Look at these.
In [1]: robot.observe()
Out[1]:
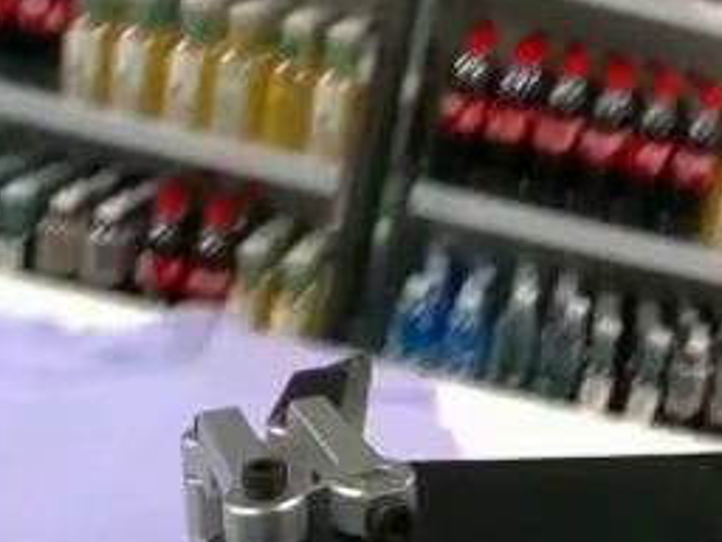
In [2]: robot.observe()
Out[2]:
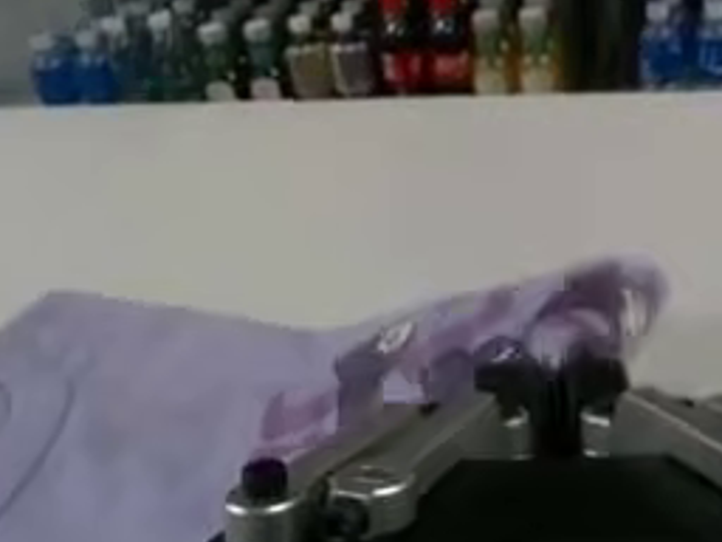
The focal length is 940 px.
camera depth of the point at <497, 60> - 1.39 m.
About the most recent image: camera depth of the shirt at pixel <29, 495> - 0.35 m.
